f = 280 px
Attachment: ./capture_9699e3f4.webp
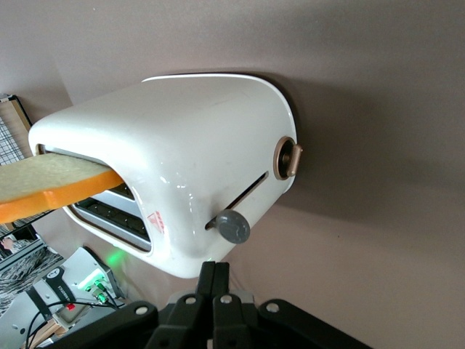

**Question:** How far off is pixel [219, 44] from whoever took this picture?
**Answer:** 29 cm.

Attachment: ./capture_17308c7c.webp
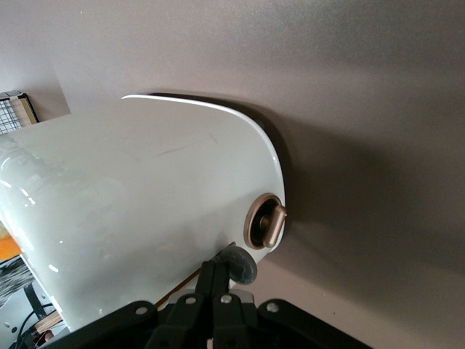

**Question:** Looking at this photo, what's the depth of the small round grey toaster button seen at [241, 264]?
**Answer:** 15 cm.

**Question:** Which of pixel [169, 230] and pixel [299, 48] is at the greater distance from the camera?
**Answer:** Pixel [299, 48].

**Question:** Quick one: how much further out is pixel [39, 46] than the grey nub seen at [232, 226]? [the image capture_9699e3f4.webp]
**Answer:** 32 cm.

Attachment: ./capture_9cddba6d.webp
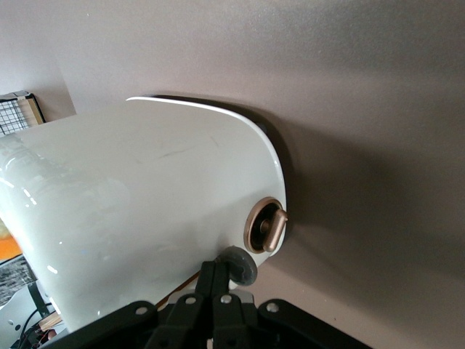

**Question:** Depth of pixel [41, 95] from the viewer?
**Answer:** 62 cm.

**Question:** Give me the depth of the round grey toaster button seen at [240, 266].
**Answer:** 15 cm.

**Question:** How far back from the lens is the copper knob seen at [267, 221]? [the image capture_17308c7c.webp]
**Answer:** 19 cm.

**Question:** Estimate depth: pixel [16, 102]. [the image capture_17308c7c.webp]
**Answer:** 68 cm.

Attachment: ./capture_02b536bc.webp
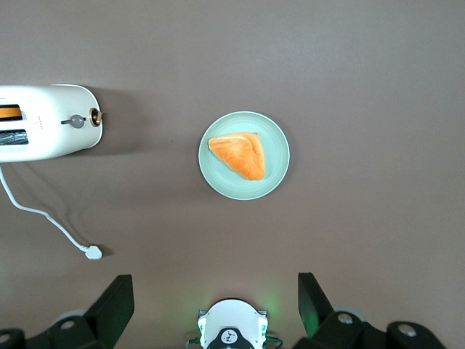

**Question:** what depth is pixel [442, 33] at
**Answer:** 56 cm.

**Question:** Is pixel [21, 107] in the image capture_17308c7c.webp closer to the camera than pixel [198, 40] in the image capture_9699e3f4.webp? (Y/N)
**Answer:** N.

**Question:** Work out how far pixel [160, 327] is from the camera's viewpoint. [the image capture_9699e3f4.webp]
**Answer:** 8 cm.

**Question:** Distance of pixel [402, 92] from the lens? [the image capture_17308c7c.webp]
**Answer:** 14 cm.

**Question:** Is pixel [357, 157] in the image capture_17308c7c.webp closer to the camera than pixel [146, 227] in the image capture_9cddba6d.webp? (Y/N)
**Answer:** N.

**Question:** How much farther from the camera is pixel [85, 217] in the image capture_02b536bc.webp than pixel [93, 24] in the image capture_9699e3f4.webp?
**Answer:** 31 cm.

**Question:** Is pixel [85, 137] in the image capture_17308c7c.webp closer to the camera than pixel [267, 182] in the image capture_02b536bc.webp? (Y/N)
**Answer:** Y.

